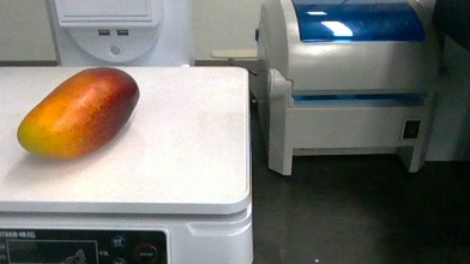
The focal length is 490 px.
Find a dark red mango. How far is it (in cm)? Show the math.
Position in the image: (80, 113)
Endpoints: (55, 87), (106, 143)
Size in pixels = sqrt((106 - 55)^2 + (143 - 87)^2) = 76 px
Physical size: about 5.9 cm
Distance from the camera = focal length * physical size / size in pixels = 490 * 5.9 / 76 = 38.0 cm
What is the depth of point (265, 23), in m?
0.56
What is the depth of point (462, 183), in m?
0.53
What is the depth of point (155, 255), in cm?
35.5
